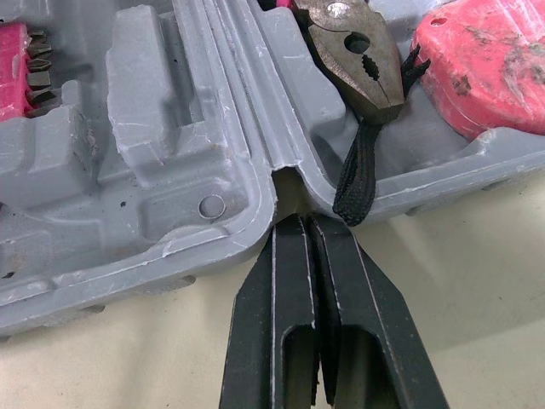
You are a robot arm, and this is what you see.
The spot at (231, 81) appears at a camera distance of 4 in.
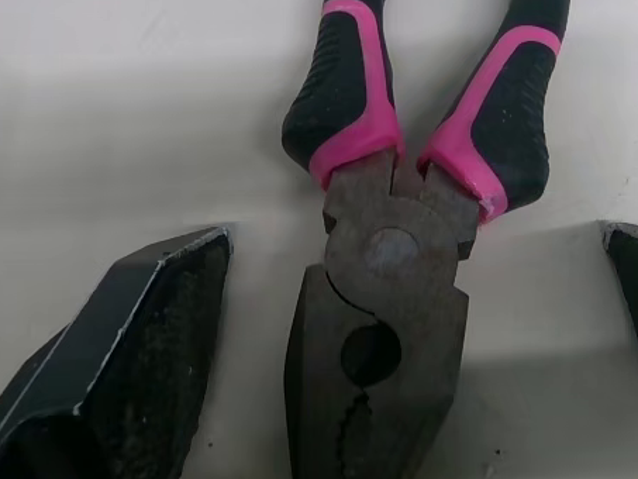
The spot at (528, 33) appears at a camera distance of 4 in.
